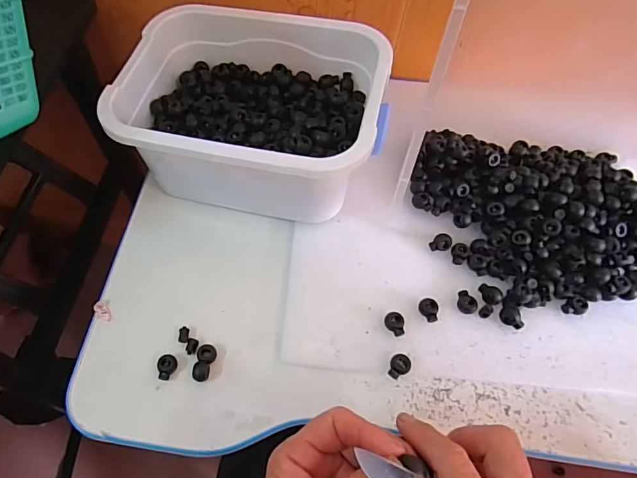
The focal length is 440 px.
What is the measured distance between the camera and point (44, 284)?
0.560 m

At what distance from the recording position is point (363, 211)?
0.474m

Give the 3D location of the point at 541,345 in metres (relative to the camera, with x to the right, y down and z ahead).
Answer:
(0.205, 0.098, 0.422)

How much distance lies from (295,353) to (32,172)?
40.6cm

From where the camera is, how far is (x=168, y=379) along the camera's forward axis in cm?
38.0

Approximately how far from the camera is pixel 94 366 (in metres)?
0.385

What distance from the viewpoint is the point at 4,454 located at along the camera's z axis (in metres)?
0.875

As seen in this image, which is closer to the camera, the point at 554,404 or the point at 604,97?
the point at 554,404

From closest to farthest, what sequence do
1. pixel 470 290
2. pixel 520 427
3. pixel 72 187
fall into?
1. pixel 520 427
2. pixel 470 290
3. pixel 72 187

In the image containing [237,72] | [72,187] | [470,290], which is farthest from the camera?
[72,187]

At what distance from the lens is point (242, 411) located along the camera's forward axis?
37.7 centimetres

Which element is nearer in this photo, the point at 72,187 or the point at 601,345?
the point at 601,345

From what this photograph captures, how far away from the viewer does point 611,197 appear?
47.0 centimetres

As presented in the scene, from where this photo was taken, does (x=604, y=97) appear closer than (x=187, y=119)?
No

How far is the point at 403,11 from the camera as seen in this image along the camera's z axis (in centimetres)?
52.5

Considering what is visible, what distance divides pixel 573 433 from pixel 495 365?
8.1 cm

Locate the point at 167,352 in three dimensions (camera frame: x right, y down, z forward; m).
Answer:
(-0.140, 0.105, 0.391)

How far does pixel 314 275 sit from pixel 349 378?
0.103 m

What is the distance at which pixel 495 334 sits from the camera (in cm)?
42.1

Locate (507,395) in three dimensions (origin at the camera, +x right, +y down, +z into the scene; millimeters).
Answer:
(168, 141, 405)

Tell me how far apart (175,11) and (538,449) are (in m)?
0.534

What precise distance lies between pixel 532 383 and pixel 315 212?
257mm

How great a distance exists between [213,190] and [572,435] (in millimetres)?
408
